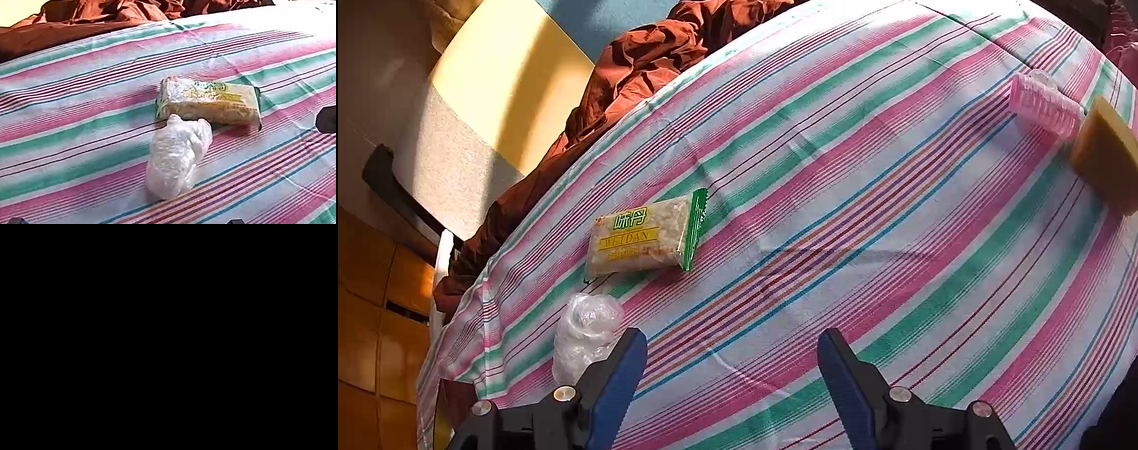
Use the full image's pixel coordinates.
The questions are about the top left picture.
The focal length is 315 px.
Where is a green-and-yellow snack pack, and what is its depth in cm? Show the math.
Location: (206, 101)
Edges: (157, 98), (260, 107)
Span in pixels = √((260 − 157)² + (107 − 98)²) = 103 px
Physical span ≈ 10.1 cm
Distance = focal length × physical span ÷ span in pixels = 315 × 10.1 ÷ 103 = 30.9 cm
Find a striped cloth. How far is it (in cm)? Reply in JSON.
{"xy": [77, 190], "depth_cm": 24.3}
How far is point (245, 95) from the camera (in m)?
0.296
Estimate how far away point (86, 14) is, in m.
0.514
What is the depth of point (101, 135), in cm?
28.3
